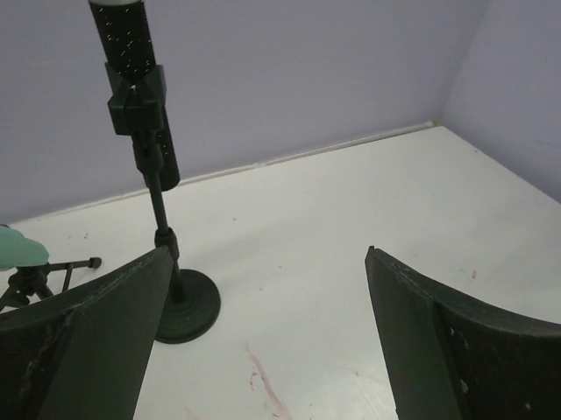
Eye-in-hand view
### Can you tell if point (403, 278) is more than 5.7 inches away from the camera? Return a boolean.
False

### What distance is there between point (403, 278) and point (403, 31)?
28.9 inches.

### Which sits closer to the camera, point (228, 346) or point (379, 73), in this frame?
Point (228, 346).

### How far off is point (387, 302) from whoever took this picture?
4.7 inches.

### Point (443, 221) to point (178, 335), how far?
19.8 inches.

